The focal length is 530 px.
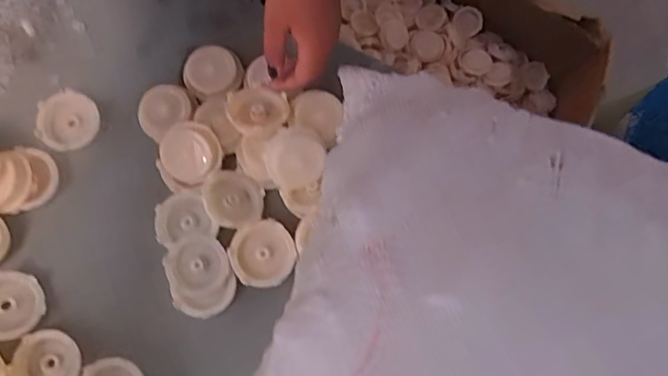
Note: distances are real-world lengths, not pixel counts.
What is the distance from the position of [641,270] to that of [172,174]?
0.387m

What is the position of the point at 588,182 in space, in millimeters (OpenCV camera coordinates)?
(150, -3, 309)

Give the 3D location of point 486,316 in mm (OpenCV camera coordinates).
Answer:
(80, 68, 277)

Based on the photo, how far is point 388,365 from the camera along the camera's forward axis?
0.275 meters

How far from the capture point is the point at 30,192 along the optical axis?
0.492 m

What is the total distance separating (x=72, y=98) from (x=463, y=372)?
0.448m

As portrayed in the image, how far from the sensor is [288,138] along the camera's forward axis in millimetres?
467

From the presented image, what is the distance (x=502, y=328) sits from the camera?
0.889 feet

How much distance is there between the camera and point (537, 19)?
1052 millimetres

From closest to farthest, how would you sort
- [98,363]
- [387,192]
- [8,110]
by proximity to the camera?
[387,192] → [98,363] → [8,110]

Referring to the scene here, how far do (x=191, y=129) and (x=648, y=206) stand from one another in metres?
0.372

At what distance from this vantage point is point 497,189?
314mm

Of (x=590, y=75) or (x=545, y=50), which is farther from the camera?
(x=545, y=50)

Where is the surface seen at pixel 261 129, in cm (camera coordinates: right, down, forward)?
(-6.6, -5.3, 47.8)

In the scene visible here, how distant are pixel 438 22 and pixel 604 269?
864 mm

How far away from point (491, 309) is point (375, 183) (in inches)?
4.42

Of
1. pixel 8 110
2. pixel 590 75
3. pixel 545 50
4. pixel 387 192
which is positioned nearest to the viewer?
pixel 387 192

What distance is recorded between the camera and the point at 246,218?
48.5 centimetres

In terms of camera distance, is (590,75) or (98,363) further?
(590,75)

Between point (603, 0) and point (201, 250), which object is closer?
point (201, 250)

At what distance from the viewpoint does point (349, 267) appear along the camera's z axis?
328 millimetres

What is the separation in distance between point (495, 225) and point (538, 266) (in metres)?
0.032

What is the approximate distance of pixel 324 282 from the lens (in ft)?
1.103
